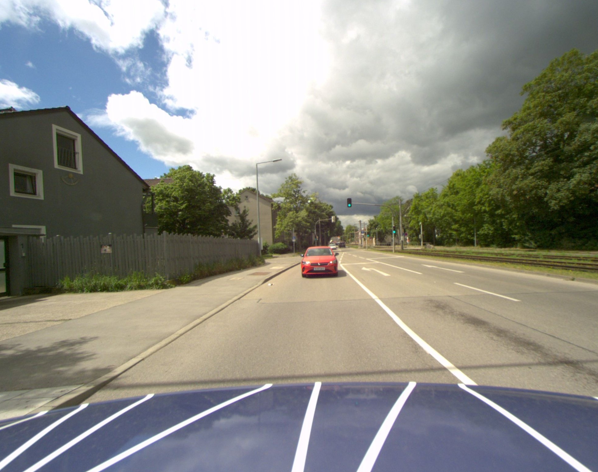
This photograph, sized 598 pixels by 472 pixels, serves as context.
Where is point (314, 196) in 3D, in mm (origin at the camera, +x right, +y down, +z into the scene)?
(2982, -6991, 49420)

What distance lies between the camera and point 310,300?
806 centimetres

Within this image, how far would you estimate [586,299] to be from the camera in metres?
6.53

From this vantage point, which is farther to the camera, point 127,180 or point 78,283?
point 127,180

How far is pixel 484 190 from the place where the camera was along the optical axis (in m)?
33.3

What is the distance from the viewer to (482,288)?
8767 millimetres

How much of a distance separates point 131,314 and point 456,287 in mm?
9726

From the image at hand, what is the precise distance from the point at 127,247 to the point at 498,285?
13118 mm

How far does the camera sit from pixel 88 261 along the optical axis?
10.7 m

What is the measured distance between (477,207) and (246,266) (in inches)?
1301

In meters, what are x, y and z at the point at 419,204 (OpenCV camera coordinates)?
(26.20, -6.78, 58.21)

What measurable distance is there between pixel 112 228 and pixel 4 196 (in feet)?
16.9

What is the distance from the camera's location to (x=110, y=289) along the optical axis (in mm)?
10321

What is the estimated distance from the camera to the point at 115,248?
1058cm

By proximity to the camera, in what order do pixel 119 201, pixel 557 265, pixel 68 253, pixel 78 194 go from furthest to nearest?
pixel 119 201 → pixel 78 194 → pixel 557 265 → pixel 68 253

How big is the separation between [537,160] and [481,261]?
14708mm

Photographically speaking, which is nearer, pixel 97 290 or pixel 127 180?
pixel 97 290

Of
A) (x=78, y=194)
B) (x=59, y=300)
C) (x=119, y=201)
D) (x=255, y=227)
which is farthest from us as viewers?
(x=255, y=227)

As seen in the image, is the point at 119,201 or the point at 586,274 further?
the point at 119,201

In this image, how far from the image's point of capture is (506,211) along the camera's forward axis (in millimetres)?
30721

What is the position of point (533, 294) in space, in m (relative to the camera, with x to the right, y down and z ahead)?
(6.66, 1.66, 7.38)

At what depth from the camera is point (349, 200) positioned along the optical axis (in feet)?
102

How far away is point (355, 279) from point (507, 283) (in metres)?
5.70
